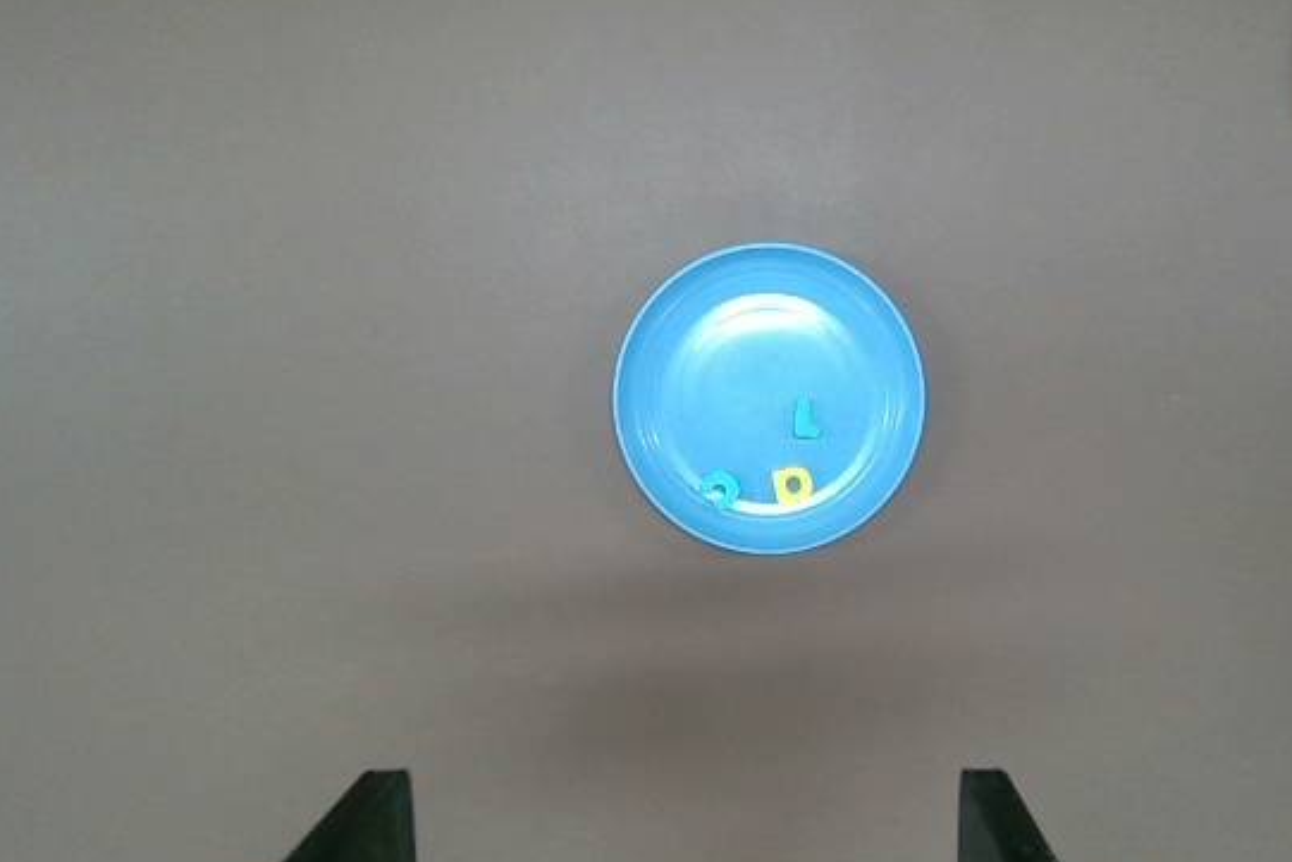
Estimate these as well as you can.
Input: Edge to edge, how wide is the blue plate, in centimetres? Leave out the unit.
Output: 19.5
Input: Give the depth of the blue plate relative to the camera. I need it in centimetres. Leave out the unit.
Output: 60.1
